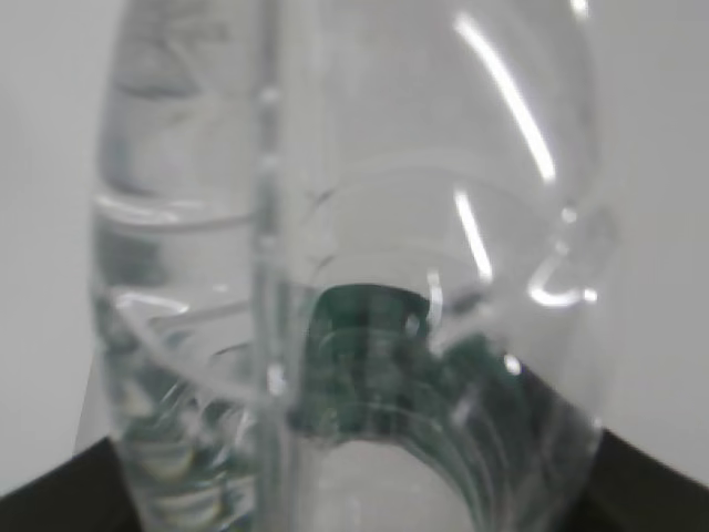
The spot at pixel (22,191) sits 38 centimeters from the camera.
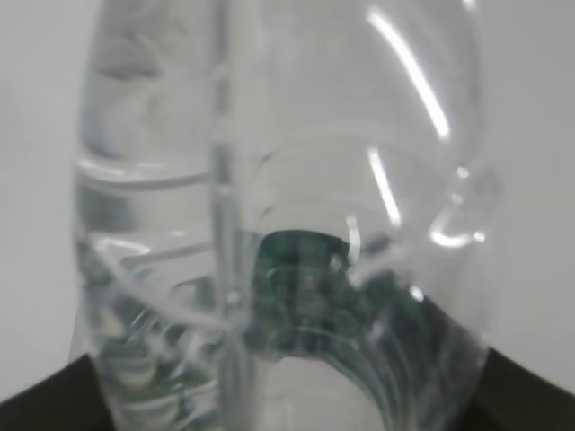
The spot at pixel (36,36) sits 41 centimeters from the camera.
